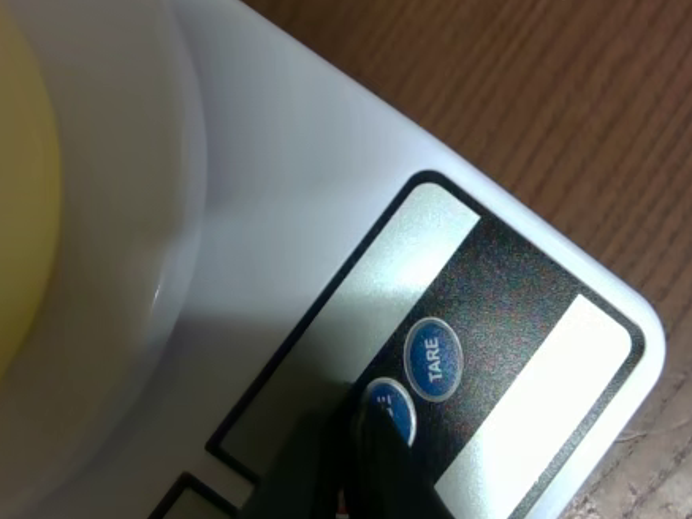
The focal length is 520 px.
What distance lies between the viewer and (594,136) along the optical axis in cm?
11.7

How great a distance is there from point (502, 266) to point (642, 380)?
0.035 meters

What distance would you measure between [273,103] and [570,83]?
7.0cm

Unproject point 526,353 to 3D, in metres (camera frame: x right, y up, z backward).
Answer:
(0.034, -0.018, -0.097)

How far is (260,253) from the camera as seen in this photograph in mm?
97

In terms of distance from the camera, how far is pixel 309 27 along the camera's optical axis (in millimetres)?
125

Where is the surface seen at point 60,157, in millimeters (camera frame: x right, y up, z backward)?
(-47, 17, -84)

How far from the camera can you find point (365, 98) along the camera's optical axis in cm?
10.0

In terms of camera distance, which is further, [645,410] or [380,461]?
[645,410]

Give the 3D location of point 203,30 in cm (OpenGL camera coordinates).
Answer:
(-2.9, 4.6, -10.3)

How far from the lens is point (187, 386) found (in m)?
0.096

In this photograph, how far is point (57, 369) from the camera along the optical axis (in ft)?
0.284

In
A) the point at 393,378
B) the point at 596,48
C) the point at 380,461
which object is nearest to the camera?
the point at 380,461

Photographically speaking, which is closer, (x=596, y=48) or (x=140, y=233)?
(x=140, y=233)

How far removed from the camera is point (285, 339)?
0.097 metres

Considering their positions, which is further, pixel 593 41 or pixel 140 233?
pixel 593 41

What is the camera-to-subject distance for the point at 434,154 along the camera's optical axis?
0.098 meters

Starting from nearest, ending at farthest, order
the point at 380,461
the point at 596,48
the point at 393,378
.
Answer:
the point at 380,461 < the point at 393,378 < the point at 596,48

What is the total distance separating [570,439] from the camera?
0.317ft

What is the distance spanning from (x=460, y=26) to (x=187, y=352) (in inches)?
3.79

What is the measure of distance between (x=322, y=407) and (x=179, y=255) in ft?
0.125

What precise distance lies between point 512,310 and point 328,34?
0.259 feet

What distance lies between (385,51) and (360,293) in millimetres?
63
